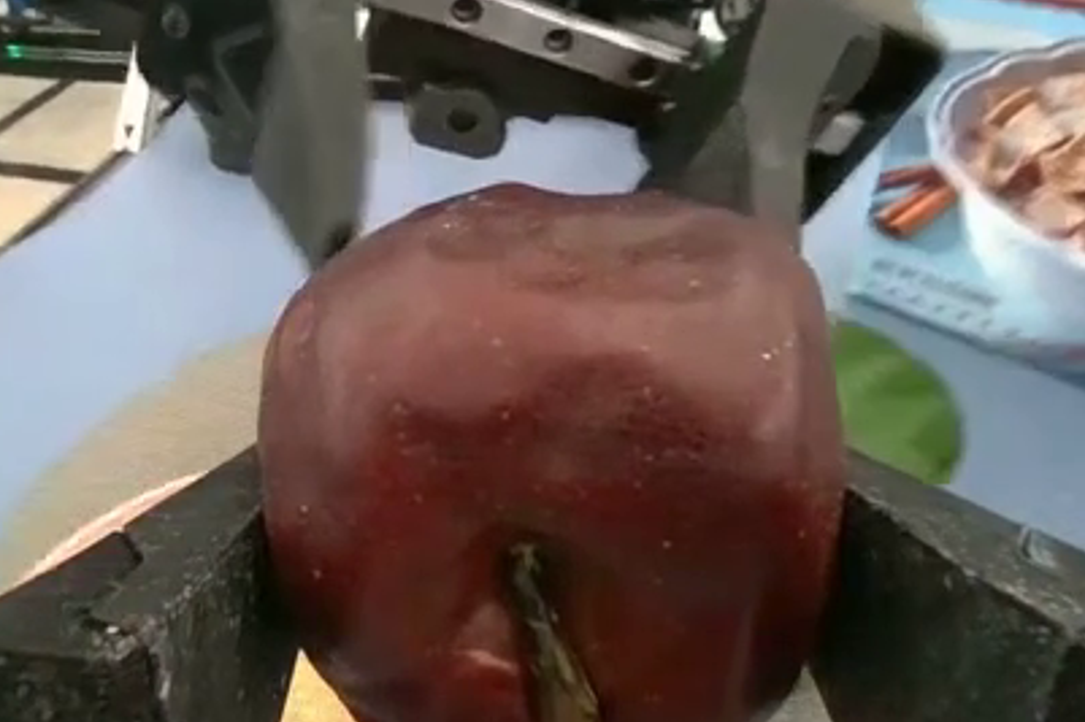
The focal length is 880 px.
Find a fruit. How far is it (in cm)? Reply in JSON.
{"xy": [550, 444], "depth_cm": 6.8}
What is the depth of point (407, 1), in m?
0.175
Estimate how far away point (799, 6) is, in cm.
17.0
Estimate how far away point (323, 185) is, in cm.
11.7
